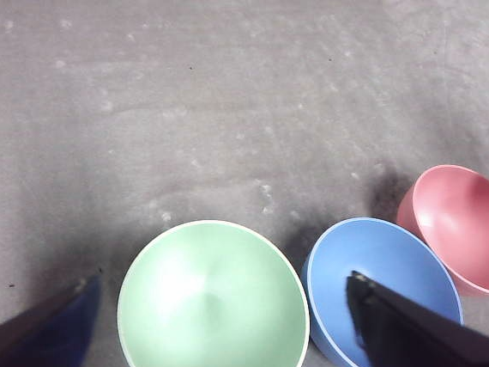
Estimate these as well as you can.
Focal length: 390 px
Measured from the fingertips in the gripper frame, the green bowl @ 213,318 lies 1.1 cm to the left, 15.5 cm down and 19.2 cm forward.
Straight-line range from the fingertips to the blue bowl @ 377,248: 32.0 cm.
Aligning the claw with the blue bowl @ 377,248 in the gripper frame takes 15.9 cm to the right and 11.3 cm down.
